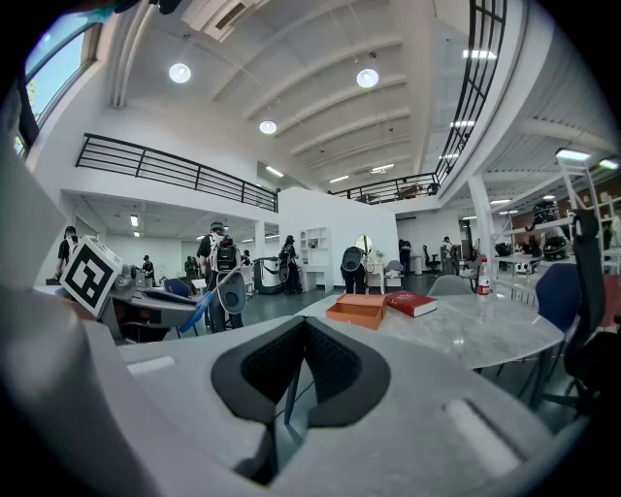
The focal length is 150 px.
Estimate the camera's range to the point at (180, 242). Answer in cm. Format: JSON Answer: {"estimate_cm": 615}
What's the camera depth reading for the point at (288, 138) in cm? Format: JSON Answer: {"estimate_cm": 588}
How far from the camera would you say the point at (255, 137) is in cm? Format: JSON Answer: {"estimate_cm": 508}
